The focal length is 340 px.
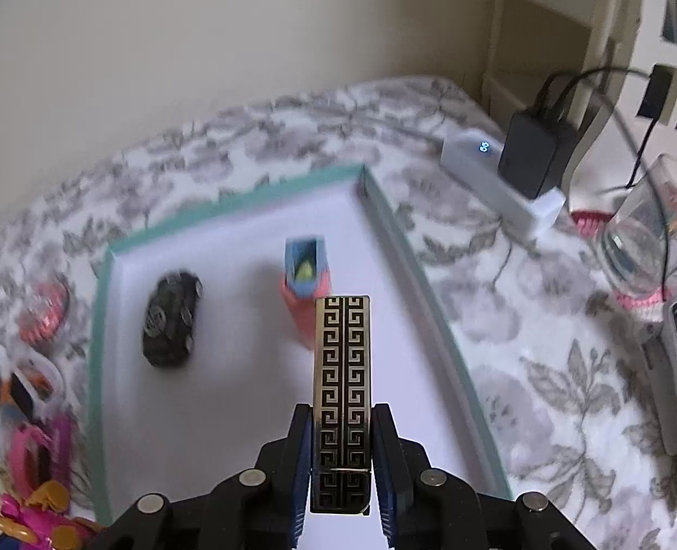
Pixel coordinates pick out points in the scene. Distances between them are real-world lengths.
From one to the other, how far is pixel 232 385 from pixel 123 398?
9.0 centimetres

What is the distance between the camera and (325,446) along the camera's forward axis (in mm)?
105

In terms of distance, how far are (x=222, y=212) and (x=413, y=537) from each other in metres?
0.26

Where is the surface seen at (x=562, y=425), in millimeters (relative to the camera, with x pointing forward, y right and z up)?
(163, 143, -89)

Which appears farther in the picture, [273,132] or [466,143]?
[273,132]

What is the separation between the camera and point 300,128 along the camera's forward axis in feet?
1.17

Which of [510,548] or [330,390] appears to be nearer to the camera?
[510,548]

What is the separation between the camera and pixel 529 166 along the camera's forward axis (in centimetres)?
21.4

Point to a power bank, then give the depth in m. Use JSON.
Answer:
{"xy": [502, 189], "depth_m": 0.248}

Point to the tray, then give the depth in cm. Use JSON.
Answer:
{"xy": [99, 378], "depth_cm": 18.6}

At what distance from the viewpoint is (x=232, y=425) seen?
18.1cm

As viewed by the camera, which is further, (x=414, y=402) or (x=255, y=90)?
(x=255, y=90)

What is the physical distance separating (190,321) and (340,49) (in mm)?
405

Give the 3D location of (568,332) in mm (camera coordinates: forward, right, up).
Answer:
(198, 164, -35)

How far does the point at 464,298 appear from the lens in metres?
0.22

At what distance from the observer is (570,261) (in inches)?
9.14

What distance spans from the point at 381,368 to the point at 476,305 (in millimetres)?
81

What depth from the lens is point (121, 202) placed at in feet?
1.06

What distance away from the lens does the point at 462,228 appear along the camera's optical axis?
0.26 metres
